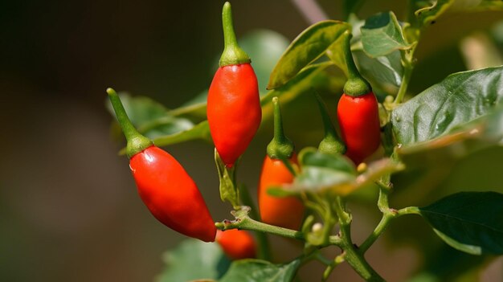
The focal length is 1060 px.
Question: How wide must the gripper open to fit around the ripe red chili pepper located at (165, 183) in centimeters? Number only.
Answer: 1.3

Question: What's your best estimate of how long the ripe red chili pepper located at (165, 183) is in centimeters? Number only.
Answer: 4.6

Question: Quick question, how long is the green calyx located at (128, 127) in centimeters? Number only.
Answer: 1.9

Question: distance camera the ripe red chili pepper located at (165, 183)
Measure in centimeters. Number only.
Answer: 27.2

